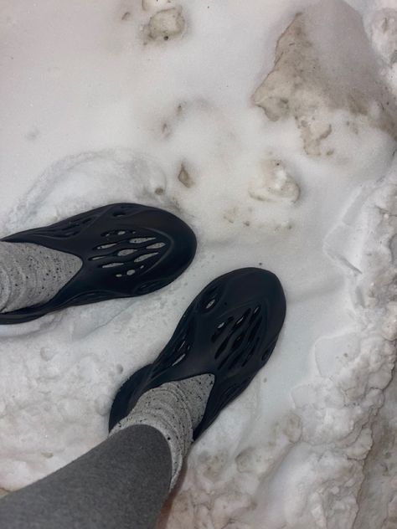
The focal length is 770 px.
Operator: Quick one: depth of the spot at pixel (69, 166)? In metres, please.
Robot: 0.948m
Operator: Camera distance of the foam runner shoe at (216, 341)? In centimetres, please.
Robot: 94.2cm
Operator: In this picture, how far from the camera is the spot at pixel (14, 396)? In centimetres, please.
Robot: 93.9cm
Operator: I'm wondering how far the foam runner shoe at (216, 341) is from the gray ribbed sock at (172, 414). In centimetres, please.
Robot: 14.0cm
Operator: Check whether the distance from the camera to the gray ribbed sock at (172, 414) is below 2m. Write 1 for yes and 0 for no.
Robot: 1
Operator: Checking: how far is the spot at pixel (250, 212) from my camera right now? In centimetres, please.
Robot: 92.5cm
